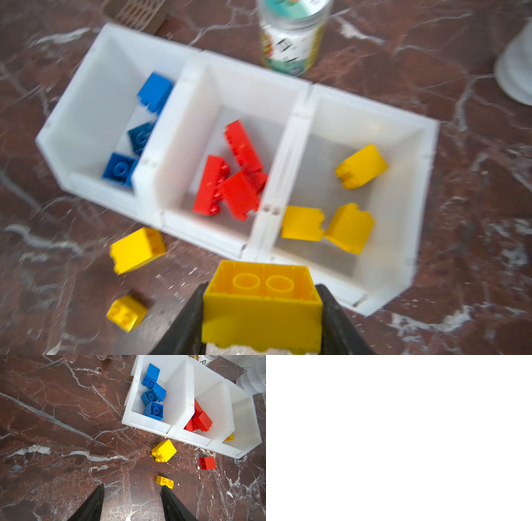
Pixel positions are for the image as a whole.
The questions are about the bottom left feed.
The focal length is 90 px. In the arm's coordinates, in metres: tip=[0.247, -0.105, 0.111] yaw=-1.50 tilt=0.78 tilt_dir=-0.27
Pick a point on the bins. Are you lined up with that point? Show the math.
Bins: pixel (149, 423)
Spot straight below the gripper: (115, 477)
Gap right in the picture ~ 0.061 m
Gap up in the picture ~ 0.101 m
Picture right, in the arm's axes = (cos(yaw), sin(yaw)) = (cos(-1.50), sin(-1.50)) = (0.071, -0.997)
Picture up, in the arm's axes = (-sin(yaw), cos(yaw)) = (0.997, 0.071)
Move = gap right * picture right + gap up * picture up = 0.061 * (0.071, -0.997) + 0.101 * (0.997, 0.071) = (0.105, -0.054) m
New position = tip + move = (0.247, -0.105) + (0.105, -0.054) = (0.352, -0.159) m
Length of the move = sqrt(0.105**2 + (-0.054)**2) = 0.118 m
Lined up (within 0.02 m)? 0.118 >= 0.02, so no
